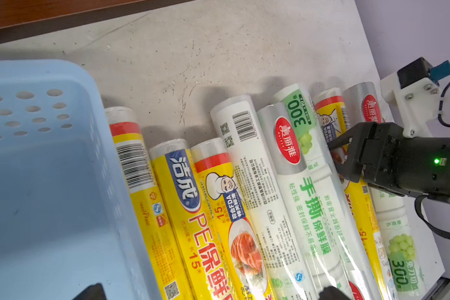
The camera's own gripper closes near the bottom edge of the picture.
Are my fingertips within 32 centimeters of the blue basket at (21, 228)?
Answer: yes
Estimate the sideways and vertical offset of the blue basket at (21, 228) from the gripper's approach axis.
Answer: left by 15.0 centimeters, down by 2.5 centimeters
